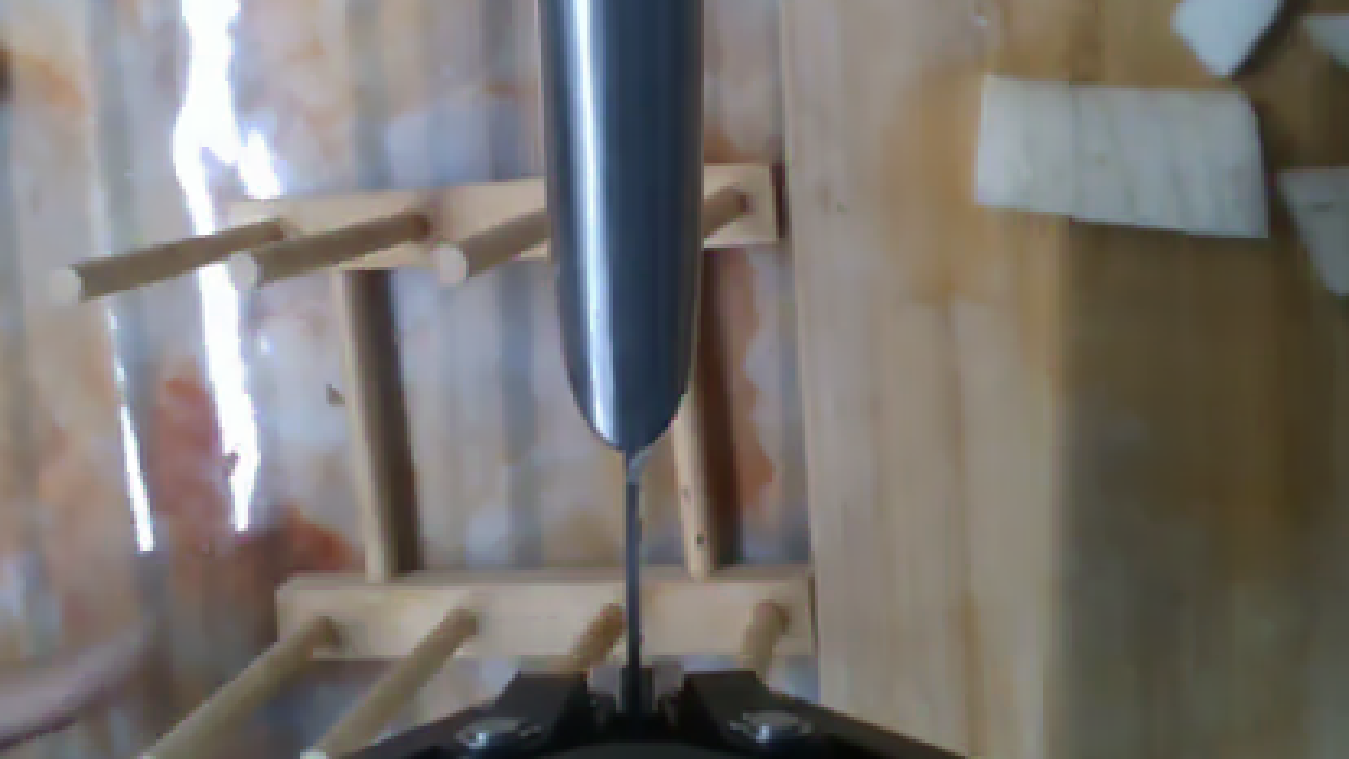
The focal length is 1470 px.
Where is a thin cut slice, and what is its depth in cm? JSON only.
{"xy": [1096, 154], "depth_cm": 33.9}
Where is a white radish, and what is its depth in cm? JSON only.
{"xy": [1226, 14], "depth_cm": 34.0}
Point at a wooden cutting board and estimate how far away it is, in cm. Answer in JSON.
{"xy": [1256, 532], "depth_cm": 36.0}
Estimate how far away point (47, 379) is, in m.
0.447
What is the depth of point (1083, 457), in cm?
36.7
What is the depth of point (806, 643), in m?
0.399
